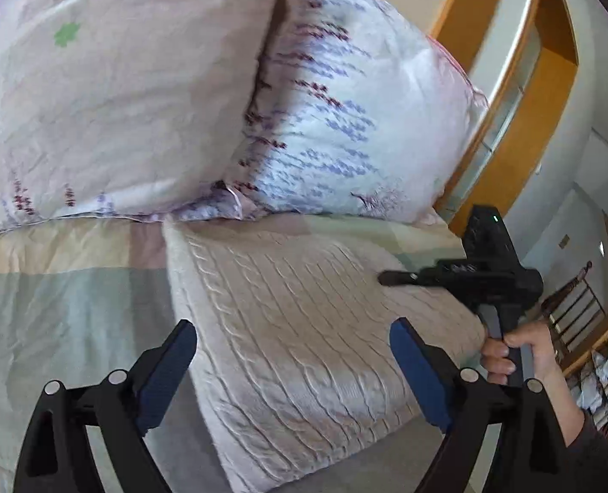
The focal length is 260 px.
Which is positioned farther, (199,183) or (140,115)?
(199,183)

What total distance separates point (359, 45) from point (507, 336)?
379 mm

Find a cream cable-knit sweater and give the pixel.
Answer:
(295, 336)

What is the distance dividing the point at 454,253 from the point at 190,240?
0.555 meters

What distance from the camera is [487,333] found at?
22.5cm

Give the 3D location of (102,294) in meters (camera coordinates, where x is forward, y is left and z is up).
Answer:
(0.179, 0.177, -0.041)

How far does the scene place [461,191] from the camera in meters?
1.580

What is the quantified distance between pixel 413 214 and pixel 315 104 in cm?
31.2

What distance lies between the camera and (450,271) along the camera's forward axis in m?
0.231

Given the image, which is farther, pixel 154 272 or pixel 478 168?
pixel 478 168

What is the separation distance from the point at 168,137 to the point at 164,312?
0.513 feet

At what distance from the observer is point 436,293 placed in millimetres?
248

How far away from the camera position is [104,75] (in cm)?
12.1

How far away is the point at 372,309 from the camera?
23.3cm

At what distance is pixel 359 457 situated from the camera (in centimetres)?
15.5

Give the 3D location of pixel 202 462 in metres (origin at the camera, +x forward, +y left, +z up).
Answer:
(0.120, 0.066, -0.141)

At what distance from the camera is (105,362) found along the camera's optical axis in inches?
5.53

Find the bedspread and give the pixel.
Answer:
(37,299)

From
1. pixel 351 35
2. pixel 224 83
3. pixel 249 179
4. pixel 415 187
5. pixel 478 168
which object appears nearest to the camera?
pixel 224 83
